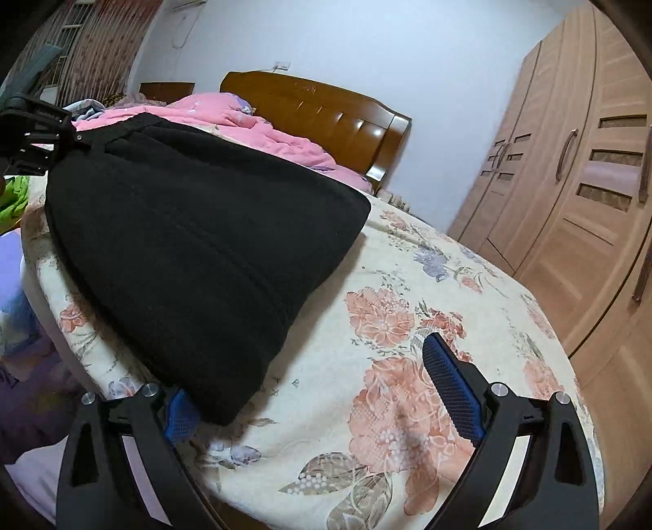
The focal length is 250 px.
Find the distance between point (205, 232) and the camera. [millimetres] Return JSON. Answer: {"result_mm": 115}
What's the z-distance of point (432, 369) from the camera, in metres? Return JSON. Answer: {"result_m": 0.104}
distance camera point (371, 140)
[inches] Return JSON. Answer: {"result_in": 62.4}
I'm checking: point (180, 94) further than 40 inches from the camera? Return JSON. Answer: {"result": true}
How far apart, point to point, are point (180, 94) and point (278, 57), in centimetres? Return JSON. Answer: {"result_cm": 137.7}
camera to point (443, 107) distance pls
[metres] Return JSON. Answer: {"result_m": 1.410}
